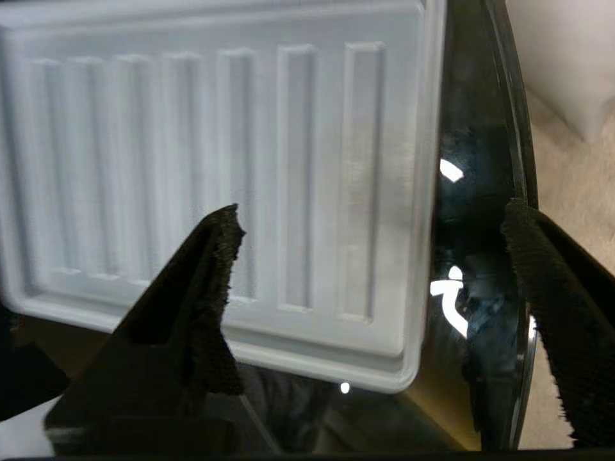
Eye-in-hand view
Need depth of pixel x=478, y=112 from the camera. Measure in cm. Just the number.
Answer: 16.0
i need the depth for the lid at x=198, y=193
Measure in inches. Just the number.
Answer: 8.4
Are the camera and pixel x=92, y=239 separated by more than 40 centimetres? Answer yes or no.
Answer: no
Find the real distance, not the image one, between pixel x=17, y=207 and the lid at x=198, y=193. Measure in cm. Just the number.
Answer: 13.3
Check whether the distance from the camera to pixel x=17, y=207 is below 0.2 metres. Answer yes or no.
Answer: no
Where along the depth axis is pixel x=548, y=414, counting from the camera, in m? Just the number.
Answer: 0.557
